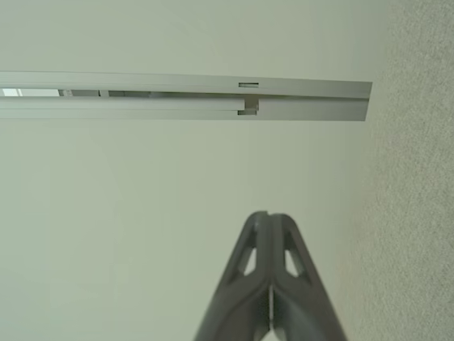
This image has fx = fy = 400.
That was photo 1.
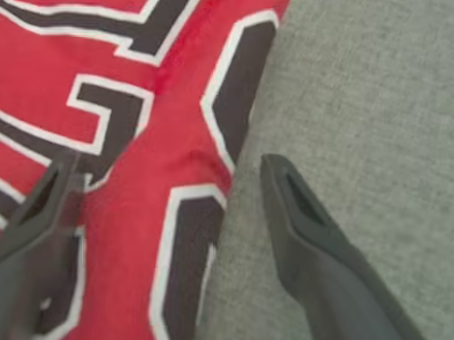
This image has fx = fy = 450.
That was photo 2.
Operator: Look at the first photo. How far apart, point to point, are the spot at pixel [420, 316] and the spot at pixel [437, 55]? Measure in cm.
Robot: 17.3
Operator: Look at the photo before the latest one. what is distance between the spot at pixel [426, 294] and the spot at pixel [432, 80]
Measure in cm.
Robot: 14.0
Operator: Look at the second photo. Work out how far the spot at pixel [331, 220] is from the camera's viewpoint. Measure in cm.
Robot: 9.0
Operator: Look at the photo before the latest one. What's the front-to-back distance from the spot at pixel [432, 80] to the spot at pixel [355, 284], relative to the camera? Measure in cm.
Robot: 16.2
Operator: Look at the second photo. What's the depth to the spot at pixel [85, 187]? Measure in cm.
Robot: 9.5
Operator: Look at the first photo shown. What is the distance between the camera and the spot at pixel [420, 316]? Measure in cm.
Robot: 25.8
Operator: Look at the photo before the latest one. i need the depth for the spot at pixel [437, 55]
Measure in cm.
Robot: 24.9
